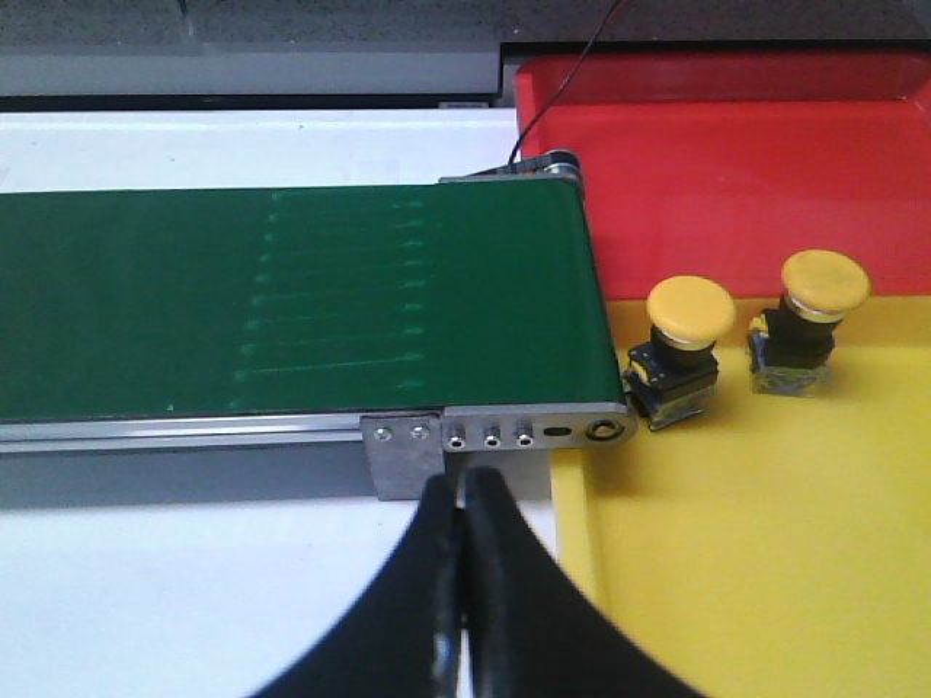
If this photo were flipped left-to-right, on which side would the red tray located at x=729, y=160 appear, left or right? Answer in JSON. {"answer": "left"}
If this photo were printed on thin paper and viewed from the printed side, on which side would the yellow button located at x=693, y=311 be: right or left? Answer in JSON. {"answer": "right"}
